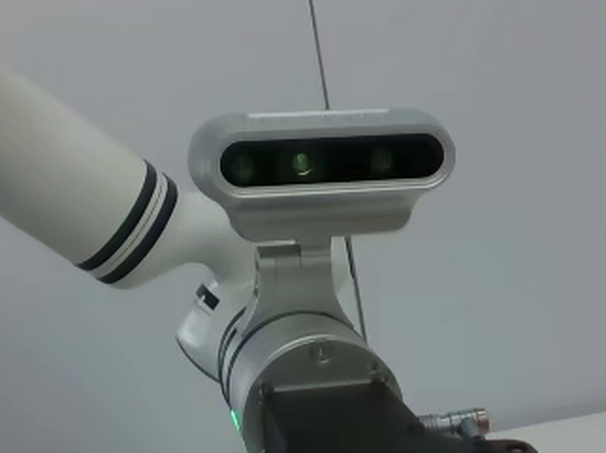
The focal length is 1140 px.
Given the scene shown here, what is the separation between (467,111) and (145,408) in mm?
337

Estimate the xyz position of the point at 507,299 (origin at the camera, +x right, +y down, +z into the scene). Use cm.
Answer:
(16.2, 5.8, 89.9)

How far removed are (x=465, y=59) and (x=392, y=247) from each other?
0.15m

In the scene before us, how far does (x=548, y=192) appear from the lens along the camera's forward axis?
0.90 m

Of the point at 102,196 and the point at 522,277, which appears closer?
the point at 102,196

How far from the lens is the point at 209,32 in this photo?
0.86 m

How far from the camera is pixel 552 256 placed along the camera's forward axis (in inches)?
35.48

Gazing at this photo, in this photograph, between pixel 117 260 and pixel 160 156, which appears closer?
pixel 117 260

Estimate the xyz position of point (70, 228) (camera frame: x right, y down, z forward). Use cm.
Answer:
(-11.0, 0.1, 54.3)

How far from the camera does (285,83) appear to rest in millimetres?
869

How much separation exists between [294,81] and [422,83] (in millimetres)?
99

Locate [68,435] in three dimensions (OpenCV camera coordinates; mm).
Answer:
(-177, 158, 857)

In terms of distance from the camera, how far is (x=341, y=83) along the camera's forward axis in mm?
874

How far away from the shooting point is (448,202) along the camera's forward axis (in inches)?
35.01

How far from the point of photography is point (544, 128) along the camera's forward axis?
89.5cm

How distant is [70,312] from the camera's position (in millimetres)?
852

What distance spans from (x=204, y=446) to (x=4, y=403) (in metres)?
0.15

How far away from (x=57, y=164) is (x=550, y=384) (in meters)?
0.51

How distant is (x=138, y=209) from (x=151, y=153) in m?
0.31

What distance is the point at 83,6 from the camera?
2.779 feet

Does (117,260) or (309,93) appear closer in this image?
(117,260)
